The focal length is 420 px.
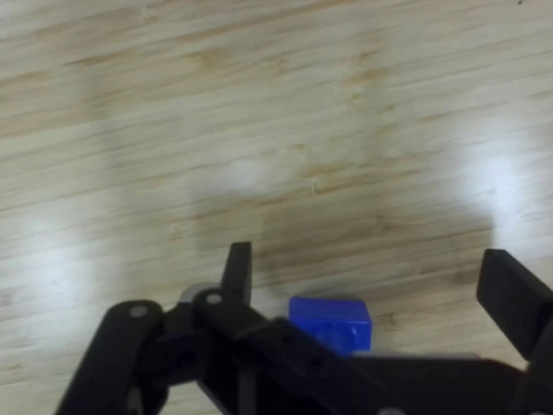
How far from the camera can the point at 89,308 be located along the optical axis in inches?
7.17

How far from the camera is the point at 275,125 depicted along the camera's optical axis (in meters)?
0.16

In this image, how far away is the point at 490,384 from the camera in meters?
0.09

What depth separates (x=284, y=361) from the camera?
0.08 m

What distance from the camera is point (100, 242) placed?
0.17 metres

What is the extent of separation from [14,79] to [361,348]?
0.17 meters

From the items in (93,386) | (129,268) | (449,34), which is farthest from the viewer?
(129,268)

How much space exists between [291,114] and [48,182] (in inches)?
3.91

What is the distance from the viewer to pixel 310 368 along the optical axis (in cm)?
8.2

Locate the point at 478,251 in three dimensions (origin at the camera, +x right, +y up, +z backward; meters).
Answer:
(0.082, -0.018, -0.168)

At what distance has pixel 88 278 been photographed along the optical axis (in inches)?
7.04

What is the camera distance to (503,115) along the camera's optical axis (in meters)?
0.16

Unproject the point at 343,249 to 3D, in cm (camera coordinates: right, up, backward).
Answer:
(2.7, -1.7, -17.1)

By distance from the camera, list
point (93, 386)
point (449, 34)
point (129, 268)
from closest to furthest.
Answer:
1. point (93, 386)
2. point (449, 34)
3. point (129, 268)

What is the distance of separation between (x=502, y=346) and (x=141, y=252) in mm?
157

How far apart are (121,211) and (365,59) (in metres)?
0.11

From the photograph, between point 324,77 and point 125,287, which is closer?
point 324,77

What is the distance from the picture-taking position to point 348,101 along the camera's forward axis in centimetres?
15.7

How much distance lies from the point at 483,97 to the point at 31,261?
0.19m

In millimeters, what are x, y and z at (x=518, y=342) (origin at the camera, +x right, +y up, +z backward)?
(76, -43, -130)

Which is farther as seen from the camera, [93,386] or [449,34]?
[449,34]
